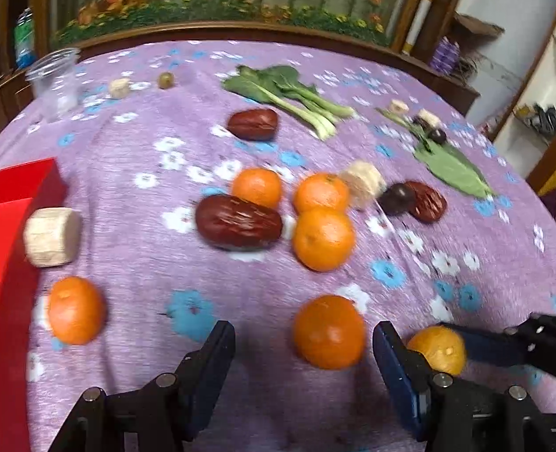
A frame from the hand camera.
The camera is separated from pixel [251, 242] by 14.6 centimetres.
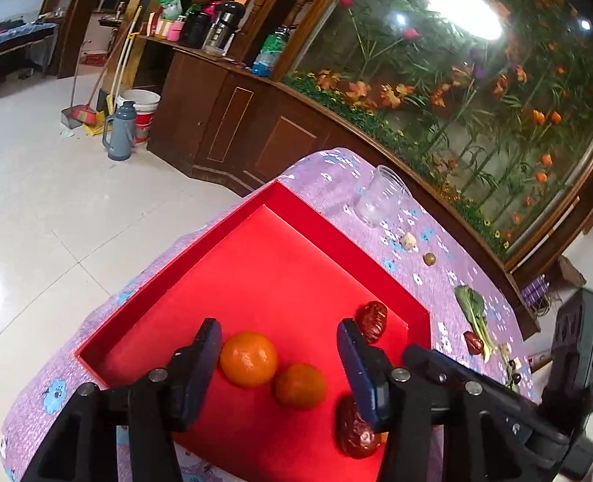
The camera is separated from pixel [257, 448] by 11.7 centimetres.
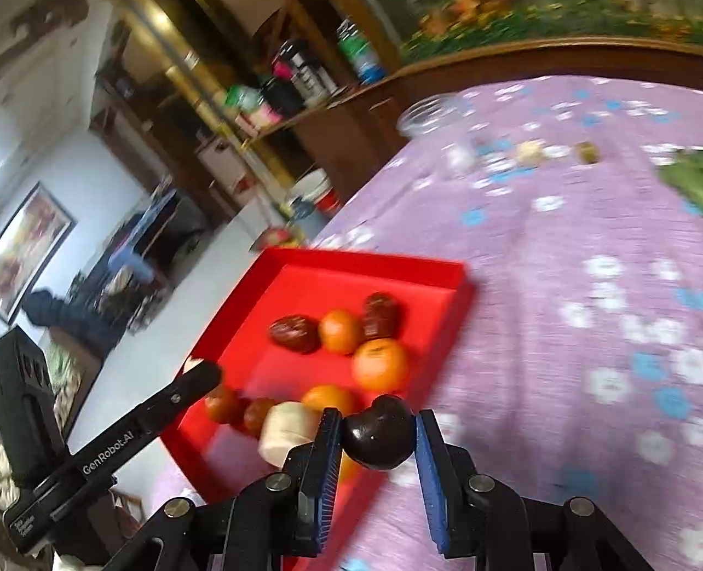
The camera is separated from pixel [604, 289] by 18.1 centimetres.
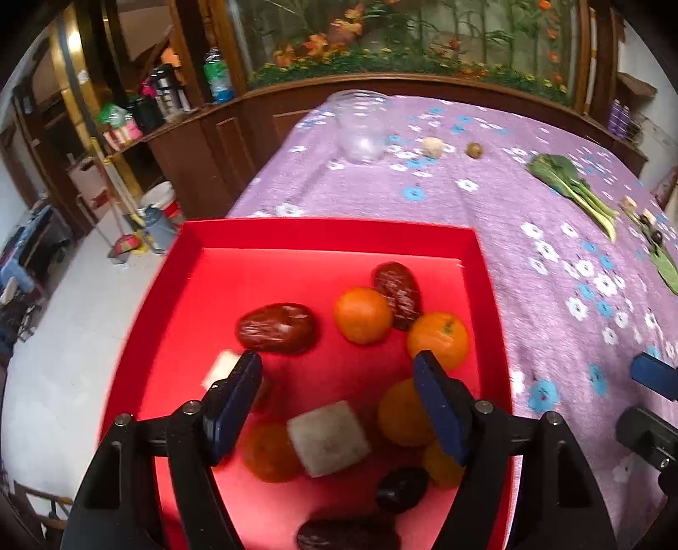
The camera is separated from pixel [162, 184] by 141.4 centimetres.
